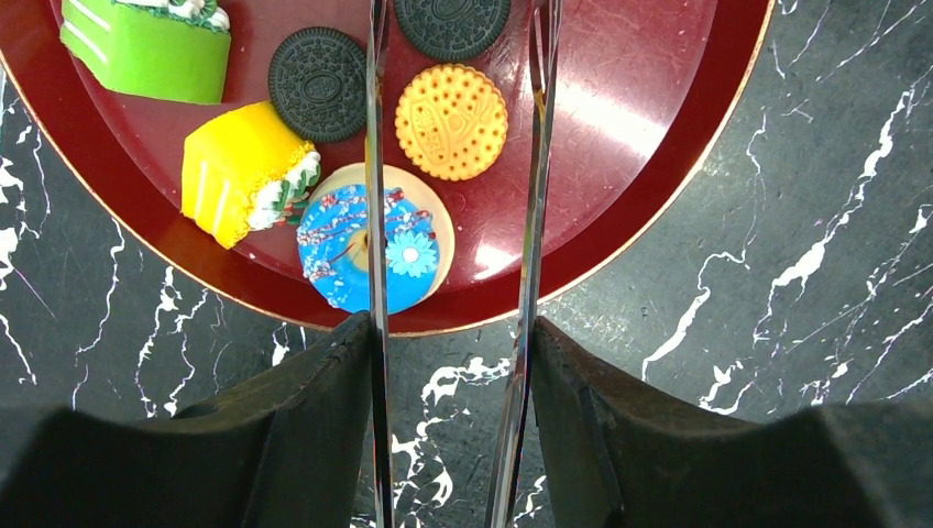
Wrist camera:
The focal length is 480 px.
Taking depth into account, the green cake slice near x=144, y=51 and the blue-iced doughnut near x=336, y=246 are 9.7 cm apart.
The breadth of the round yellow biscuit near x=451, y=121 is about 4.7 cm.
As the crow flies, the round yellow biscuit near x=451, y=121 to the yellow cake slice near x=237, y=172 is 8.7 cm.
